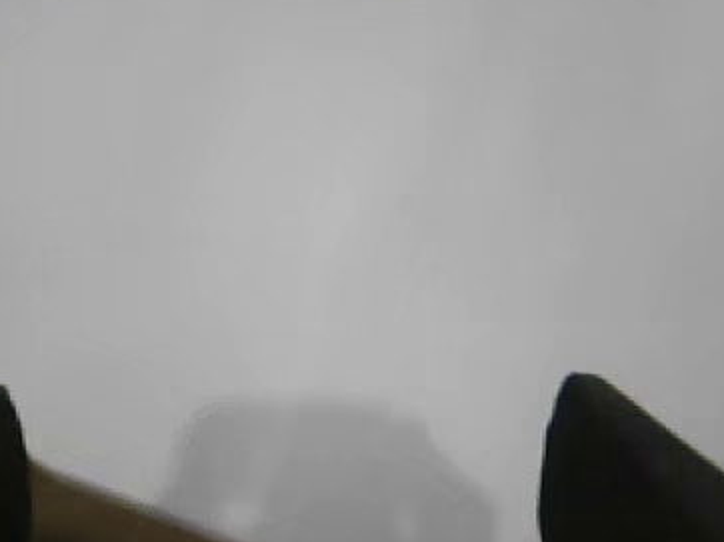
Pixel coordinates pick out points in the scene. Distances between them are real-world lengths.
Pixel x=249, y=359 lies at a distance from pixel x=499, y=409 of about 9.4 centimeters.
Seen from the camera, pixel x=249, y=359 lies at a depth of 36.5 centimeters.
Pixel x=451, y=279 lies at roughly 38.5 centimeters from the camera.
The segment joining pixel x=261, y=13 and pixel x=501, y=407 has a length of 20.5 centimeters.
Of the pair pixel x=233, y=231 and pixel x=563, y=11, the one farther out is pixel x=563, y=11.
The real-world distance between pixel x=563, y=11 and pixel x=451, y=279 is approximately 14.7 centimeters.
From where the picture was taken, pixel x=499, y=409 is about 36.3 centimeters away.
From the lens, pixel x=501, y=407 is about 36.3 centimeters away.
